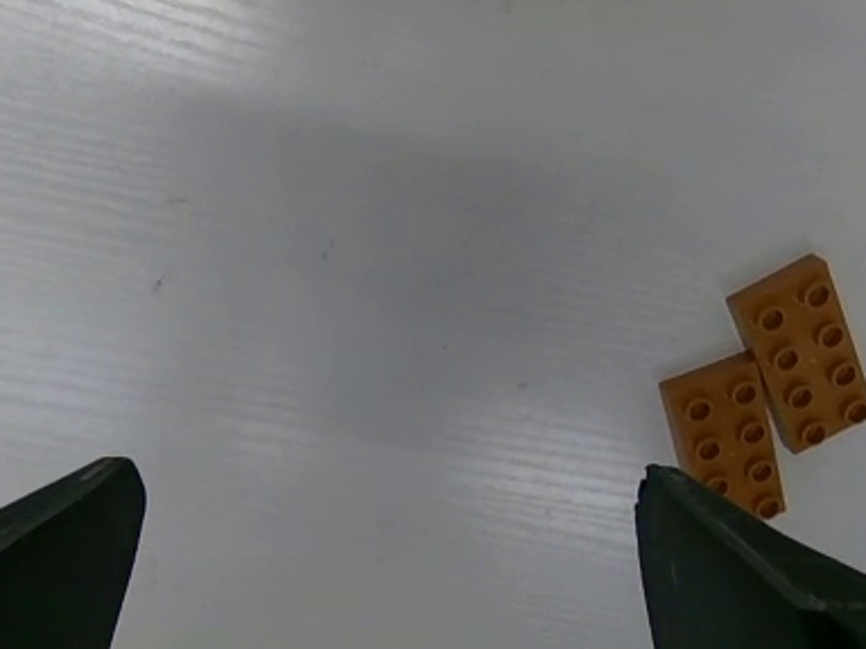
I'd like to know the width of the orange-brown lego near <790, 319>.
2.9 cm
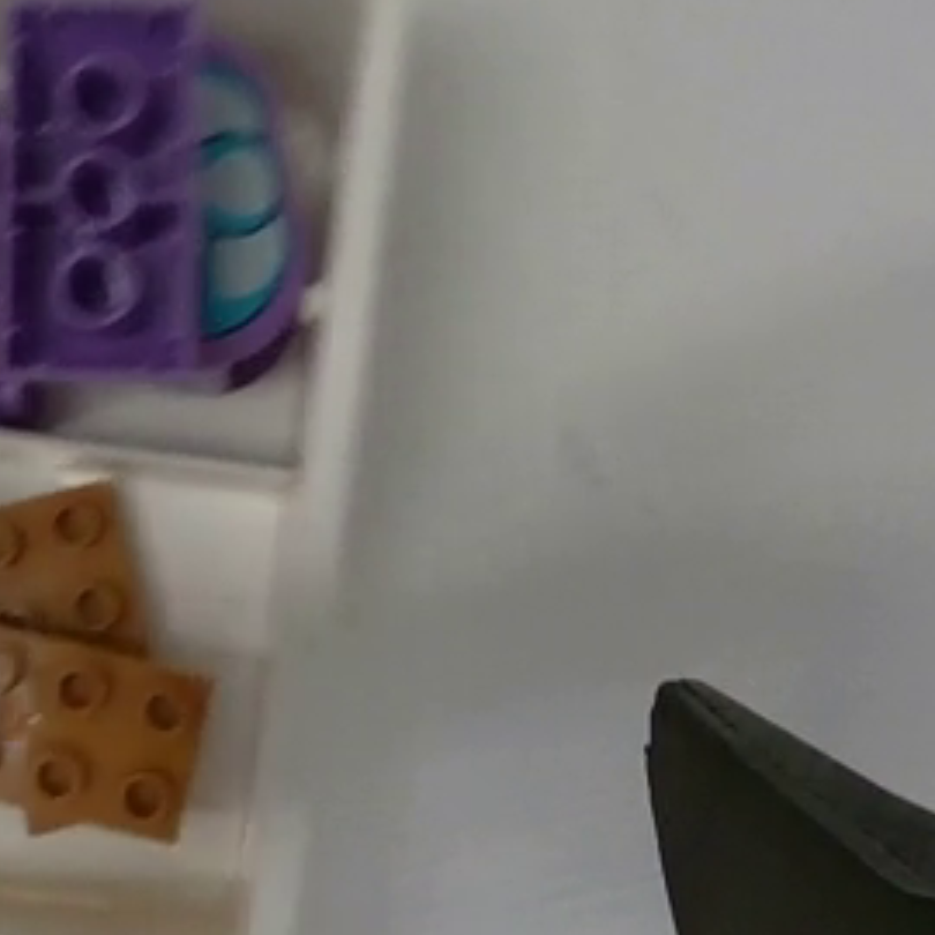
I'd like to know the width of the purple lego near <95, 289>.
3.1 cm
